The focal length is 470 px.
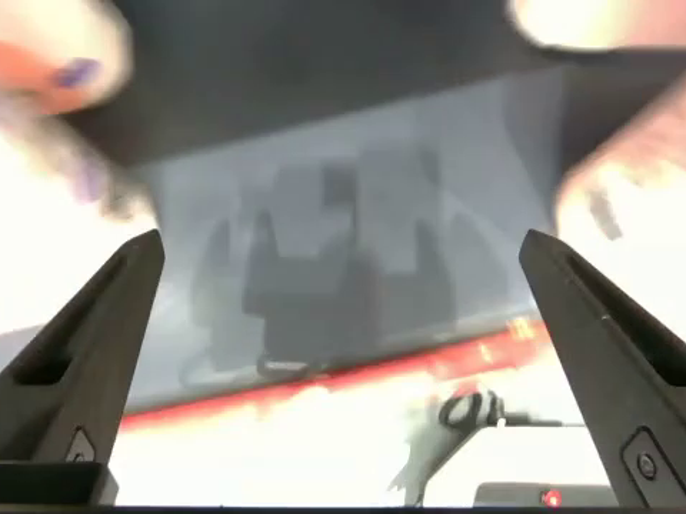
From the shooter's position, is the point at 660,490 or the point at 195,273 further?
the point at 195,273

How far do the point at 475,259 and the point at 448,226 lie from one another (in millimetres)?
23

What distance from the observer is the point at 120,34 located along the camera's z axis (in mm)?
301

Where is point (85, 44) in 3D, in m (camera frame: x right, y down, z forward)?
(-0.150, -0.124, 0.263)

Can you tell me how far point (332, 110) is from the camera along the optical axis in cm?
28.5

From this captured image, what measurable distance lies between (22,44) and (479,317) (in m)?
0.28

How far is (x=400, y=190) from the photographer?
0.27 m

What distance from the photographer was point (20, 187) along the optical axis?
155 millimetres

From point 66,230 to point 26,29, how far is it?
12.6cm

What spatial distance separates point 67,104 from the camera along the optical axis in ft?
0.92

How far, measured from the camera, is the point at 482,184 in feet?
0.89

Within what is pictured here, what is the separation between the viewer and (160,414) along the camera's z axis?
0.800ft

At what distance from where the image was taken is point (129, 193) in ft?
0.78

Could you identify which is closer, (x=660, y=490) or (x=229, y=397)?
(x=660, y=490)

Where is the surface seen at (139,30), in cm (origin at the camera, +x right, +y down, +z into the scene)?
(-13.5, -15.0, 30.3)

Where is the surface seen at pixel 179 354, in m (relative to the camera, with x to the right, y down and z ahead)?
(-0.089, 0.054, 0.249)

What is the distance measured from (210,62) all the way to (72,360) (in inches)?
10.18

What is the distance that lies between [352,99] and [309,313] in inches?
5.21

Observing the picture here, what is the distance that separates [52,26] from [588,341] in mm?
286

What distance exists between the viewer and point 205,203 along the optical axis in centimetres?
27.1
